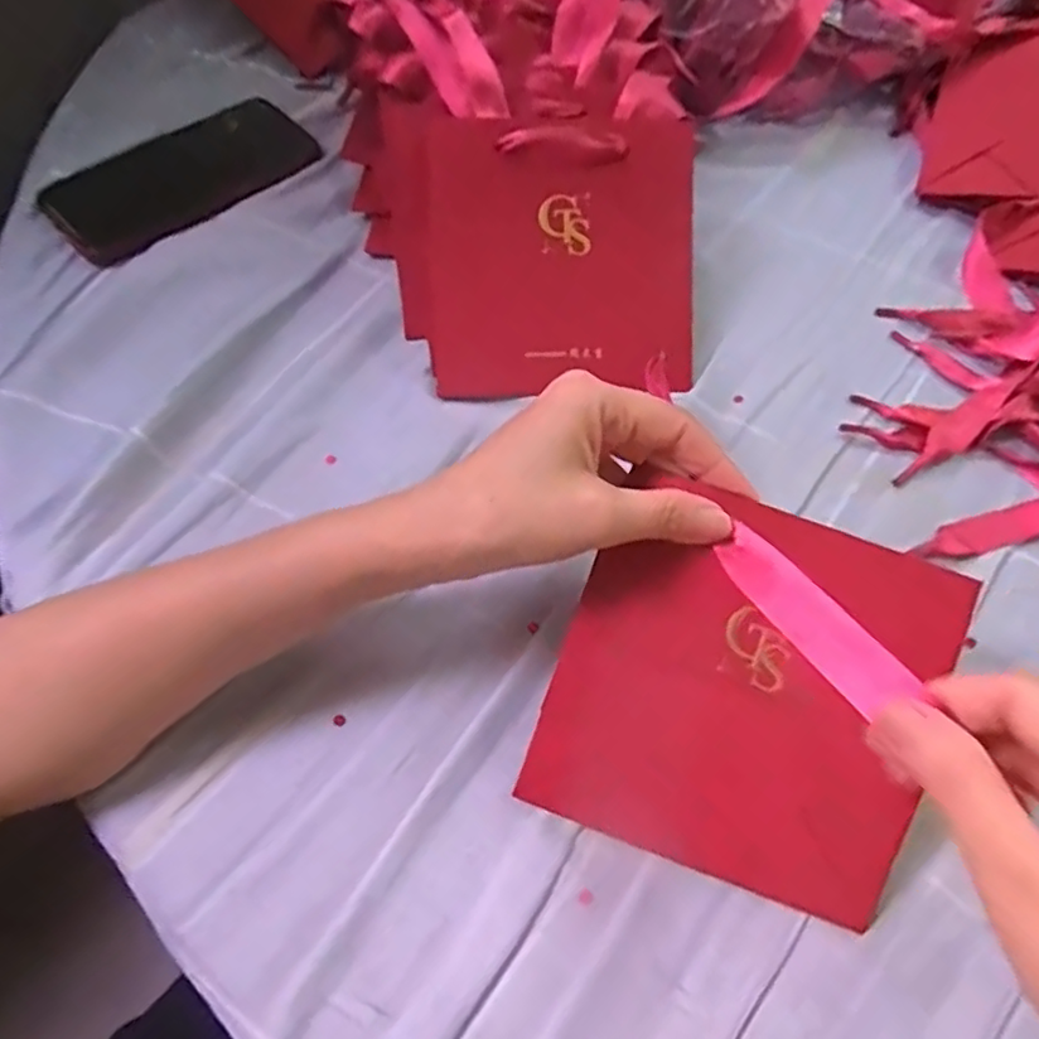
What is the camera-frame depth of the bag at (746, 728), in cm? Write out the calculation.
Edge pixels: (554, 668), (916, 803)
Physical size across the line of sight: about 14.5 cm
Apparent size = sqrt((916 - 554)^2 + (803 - 668)^2) = 386 px
Focal length: about 730 px
Depth = focal length * physical size / apparent size = 730 * 14.5 / 386 = 27.4 cm
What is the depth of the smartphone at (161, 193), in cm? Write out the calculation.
Edge pixels: (62, 234), (292, 119)
Physical size across the line of sight: about 16.5 cm
Apparent size = sqrt((292 - 62)^2 + (234 - 119)^2) = 257 px
Depth = focal length * physical size / apparent size = 730 * 16.5 / 257 = 46.9 cm
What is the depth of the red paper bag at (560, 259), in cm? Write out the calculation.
Edge pixels: (494, 121), (494, 399)
Physical size across the line of sight: about 14.9 cm
Apparent size = 399 - 121 = 278 px
Depth = focal length * physical size / apparent size = 730 * 14.9 / 278 = 39.1 cm
